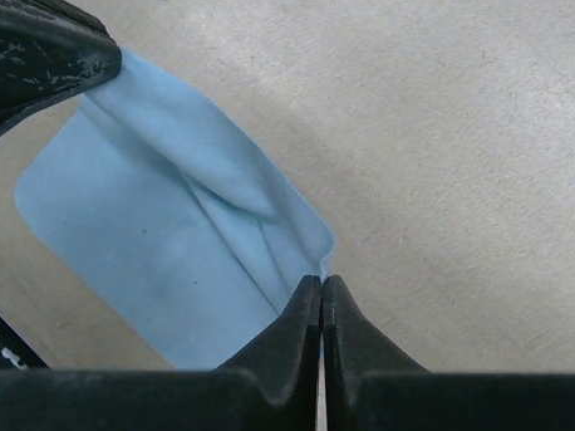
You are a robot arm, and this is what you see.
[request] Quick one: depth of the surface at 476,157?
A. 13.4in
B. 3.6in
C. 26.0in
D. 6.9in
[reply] D
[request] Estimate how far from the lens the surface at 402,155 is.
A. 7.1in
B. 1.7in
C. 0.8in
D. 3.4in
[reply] A
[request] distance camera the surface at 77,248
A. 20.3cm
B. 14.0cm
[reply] A
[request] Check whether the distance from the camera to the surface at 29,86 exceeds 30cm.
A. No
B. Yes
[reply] A
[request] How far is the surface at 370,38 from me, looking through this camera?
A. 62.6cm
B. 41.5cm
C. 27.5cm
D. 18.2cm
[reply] D
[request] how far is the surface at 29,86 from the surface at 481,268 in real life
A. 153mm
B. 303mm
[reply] A
